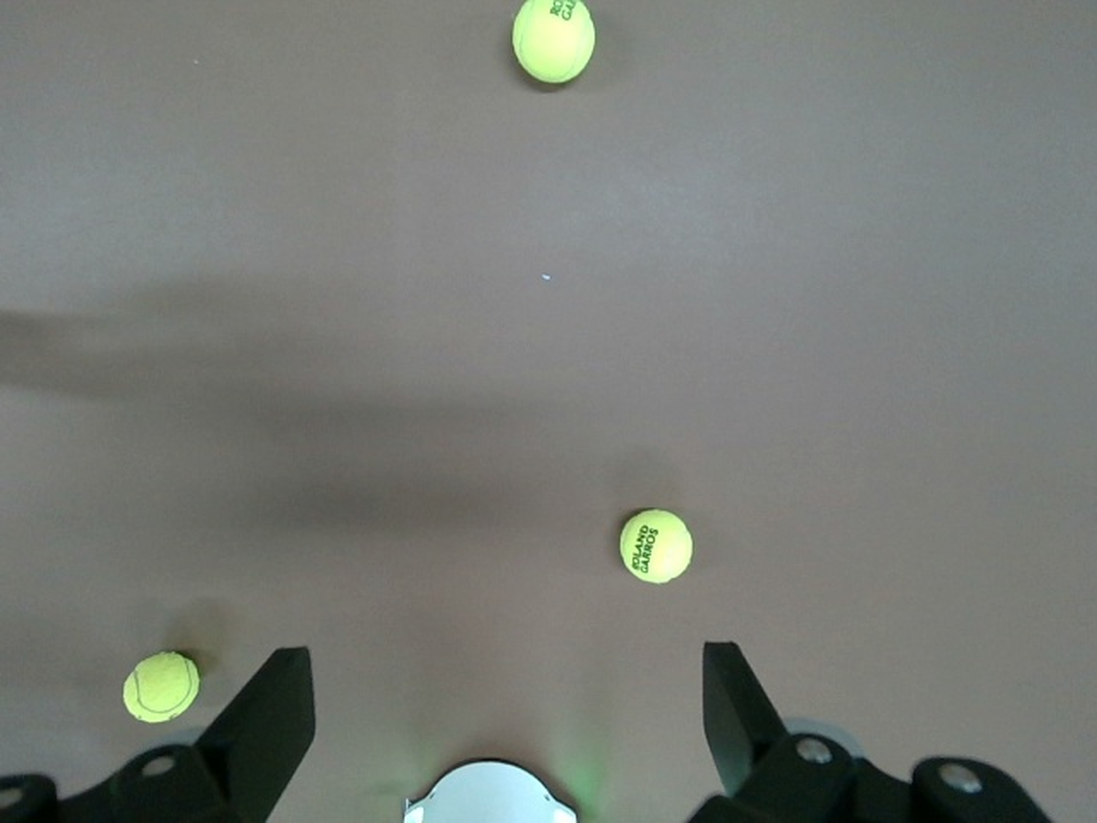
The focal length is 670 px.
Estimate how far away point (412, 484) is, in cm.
66.1
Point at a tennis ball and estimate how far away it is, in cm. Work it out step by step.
Position in the image: (554, 30)
Opposite edges: (513, 42), (593, 42)
Size in pixels = 593 − 513 = 80 px
Real size ≈ 6.7 cm
Distance = focal length × real size ÷ size in pixels = 670 × 6.7 ÷ 80 = 56.1 cm
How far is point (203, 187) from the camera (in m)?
0.608
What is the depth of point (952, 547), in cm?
67.5
